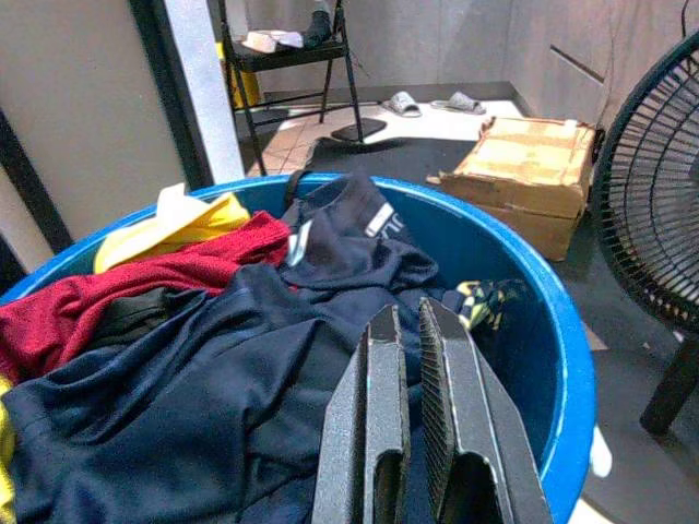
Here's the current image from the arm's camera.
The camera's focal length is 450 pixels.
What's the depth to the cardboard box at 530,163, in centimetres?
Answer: Roughly 105.2 cm.
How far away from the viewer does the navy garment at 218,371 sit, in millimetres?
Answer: Depth: 186 mm.
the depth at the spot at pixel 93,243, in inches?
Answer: Roughly 11.3 in.
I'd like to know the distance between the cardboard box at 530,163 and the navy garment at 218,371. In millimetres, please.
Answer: Looks like 1020 mm.
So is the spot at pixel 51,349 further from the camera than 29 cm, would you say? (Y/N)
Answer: N
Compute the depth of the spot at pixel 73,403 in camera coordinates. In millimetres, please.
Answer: I'd say 199 mm.
